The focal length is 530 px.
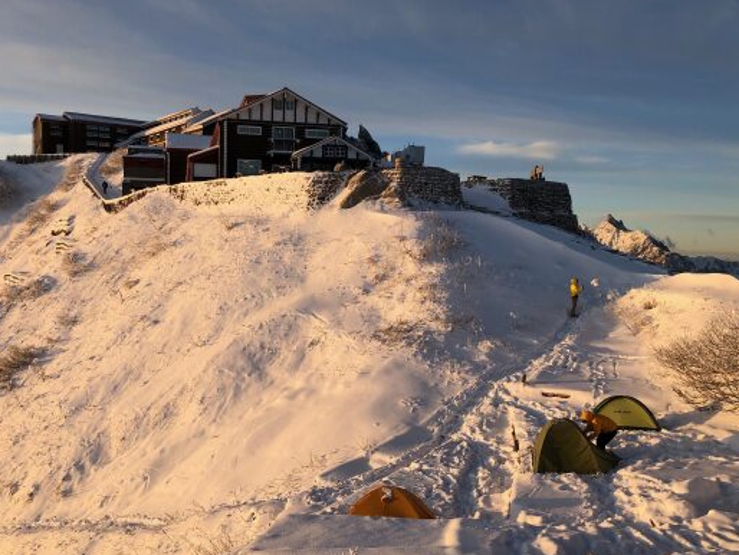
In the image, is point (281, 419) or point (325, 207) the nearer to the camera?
point (281, 419)

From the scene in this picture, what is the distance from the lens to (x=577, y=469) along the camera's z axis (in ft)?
33.3

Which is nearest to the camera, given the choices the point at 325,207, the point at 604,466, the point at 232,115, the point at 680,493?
the point at 680,493

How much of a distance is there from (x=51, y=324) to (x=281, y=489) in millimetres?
18220

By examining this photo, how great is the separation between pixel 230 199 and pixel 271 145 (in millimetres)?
12659

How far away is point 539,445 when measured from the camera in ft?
34.2

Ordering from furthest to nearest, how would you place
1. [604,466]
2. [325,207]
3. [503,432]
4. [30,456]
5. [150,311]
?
1. [325,207]
2. [150,311]
3. [30,456]
4. [503,432]
5. [604,466]

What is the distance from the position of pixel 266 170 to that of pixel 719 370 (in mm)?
34714

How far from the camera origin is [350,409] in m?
13.7

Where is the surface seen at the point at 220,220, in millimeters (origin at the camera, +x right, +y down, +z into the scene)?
(-8314, -3167, 29019)

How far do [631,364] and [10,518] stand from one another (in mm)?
17801

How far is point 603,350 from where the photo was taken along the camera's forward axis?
17.0 m

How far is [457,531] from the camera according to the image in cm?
726

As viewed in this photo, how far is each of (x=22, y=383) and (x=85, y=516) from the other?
9.68 metres

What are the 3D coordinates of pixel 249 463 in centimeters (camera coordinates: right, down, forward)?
(-293, 452, 1261)

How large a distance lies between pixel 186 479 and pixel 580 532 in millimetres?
9207

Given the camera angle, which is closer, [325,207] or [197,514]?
[197,514]

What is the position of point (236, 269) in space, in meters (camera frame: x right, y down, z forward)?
(-6.04, -0.36, 23.58)

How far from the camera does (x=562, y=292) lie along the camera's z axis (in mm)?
21341

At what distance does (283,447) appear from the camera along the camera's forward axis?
1285 cm

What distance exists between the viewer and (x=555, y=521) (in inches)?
322

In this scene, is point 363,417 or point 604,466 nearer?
point 604,466

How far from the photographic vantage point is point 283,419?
46.5 ft
